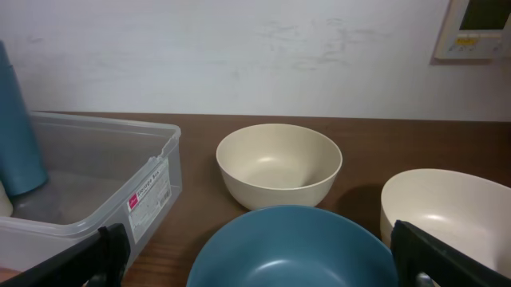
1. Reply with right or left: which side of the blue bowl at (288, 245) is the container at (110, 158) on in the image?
left
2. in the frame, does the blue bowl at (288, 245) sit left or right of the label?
right
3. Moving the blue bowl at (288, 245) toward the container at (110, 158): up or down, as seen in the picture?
up
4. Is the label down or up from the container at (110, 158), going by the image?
down
